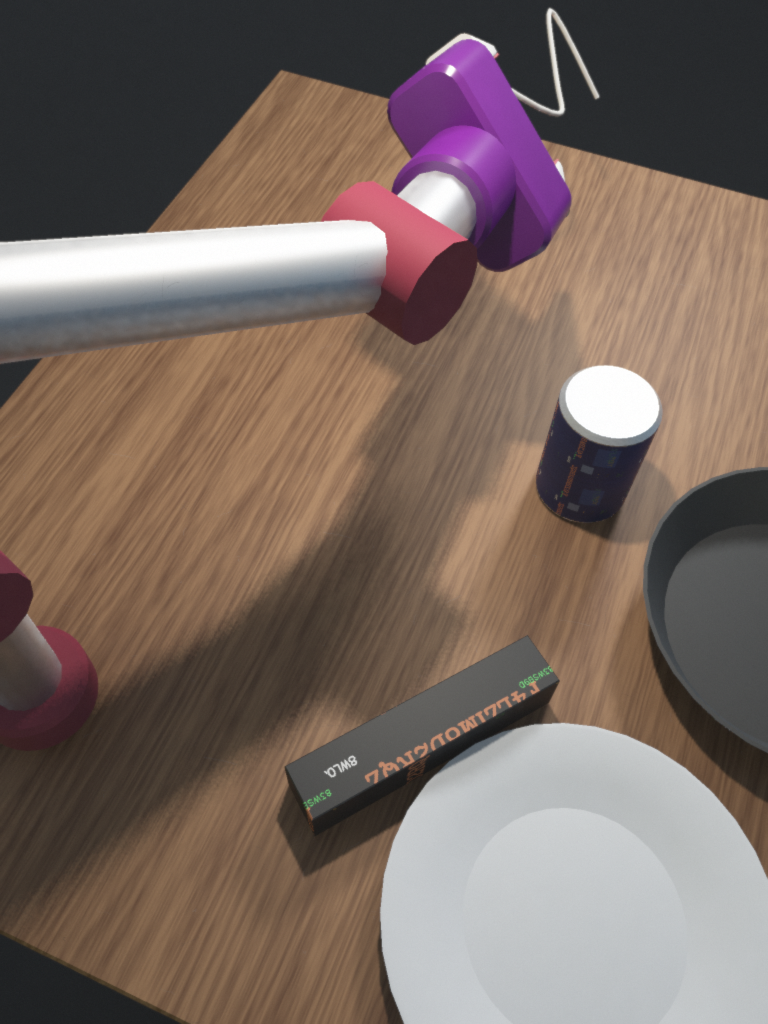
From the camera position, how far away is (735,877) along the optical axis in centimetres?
56.0

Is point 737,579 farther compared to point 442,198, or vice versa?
point 737,579

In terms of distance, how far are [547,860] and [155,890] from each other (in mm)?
248

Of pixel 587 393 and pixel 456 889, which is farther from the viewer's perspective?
pixel 587 393

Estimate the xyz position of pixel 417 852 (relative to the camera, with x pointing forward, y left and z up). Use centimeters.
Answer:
(56.3, -2.1, -21.3)

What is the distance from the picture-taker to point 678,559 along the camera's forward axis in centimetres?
69.3

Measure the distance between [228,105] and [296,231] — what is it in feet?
6.772

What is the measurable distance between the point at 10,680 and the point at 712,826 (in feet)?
1.475

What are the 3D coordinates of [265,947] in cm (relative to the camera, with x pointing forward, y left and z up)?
(54.7, 7.2, -26.5)

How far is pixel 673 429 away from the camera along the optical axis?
770 millimetres

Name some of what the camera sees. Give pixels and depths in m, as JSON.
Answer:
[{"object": "box", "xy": [420, 734], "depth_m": 0.577}]

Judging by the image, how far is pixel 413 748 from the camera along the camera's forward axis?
572 millimetres

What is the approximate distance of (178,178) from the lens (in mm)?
2101

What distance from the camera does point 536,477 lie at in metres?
0.730

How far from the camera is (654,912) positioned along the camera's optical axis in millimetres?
559

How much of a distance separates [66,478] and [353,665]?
28.4 cm

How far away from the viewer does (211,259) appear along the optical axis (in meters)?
0.394

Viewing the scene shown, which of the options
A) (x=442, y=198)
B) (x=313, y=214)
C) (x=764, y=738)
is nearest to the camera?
(x=442, y=198)
